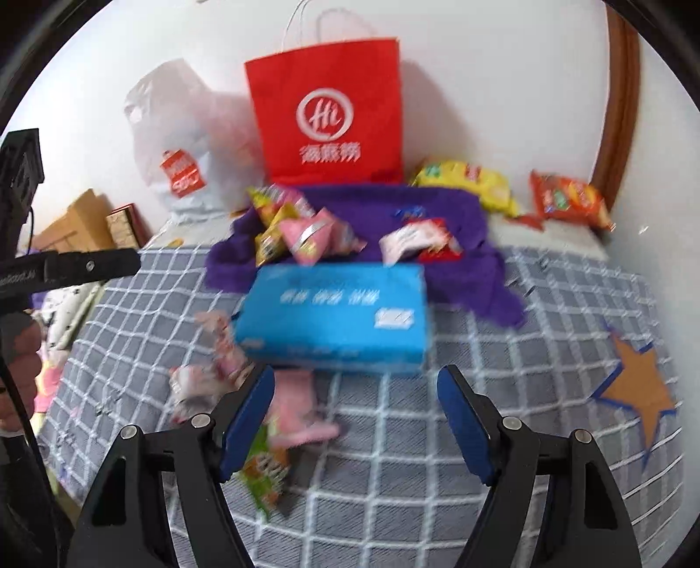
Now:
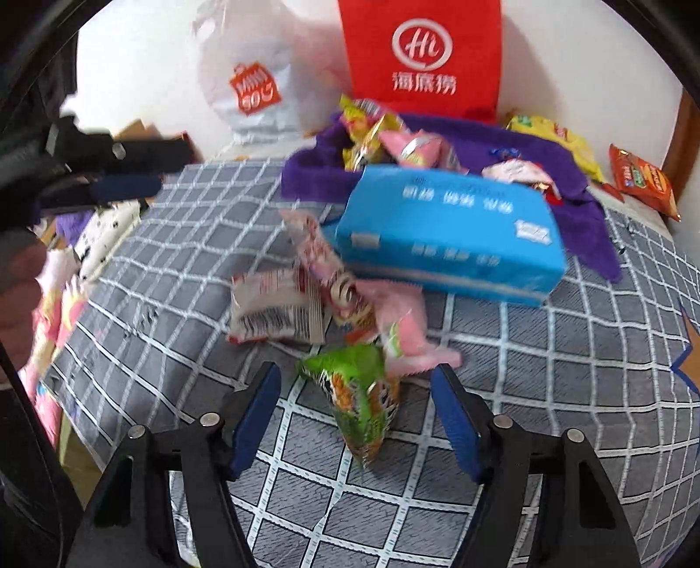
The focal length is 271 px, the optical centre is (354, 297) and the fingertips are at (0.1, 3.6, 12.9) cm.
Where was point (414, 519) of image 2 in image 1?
[318, 550]
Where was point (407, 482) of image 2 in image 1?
[305, 522]
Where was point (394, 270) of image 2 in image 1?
[285, 360]
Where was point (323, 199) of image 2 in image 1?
[238, 290]
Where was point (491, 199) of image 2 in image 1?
[359, 290]
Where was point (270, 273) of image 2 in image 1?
[196, 366]
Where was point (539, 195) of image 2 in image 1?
[417, 271]
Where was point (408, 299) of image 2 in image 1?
[291, 387]
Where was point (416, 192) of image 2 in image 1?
[292, 295]
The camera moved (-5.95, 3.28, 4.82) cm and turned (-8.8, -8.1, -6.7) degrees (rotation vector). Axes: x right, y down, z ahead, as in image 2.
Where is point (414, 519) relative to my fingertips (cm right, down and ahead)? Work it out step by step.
Same point in image 1: (318, 550)
Lens distortion: too large to triangulate
Estimated depth ≈ 11.1 cm
Right of the camera ≈ 3.4 cm
Down from the camera ≈ 12.5 cm
Offset = (right, down, depth) - fingertips = (3.4, 12.5, 11.1) - (0.1, 3.6, 12.9) = (3.3, 8.9, -1.8) cm
If I closed now, would that point be between the fingertips? no
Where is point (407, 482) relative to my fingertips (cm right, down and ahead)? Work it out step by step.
Same point in image 1: (305, 522)
Lens distortion: too large to triangulate
Estimated depth ≈ 12.2 cm
Right of the camera ≈ 2.9 cm
Down from the camera ≈ 10.2 cm
Offset = (right, down, depth) - fingertips = (2.9, 10.2, 12.2) - (0.1, 3.6, 12.9) = (2.8, 6.6, -0.7) cm
If I closed now, would that point be between the fingertips? no
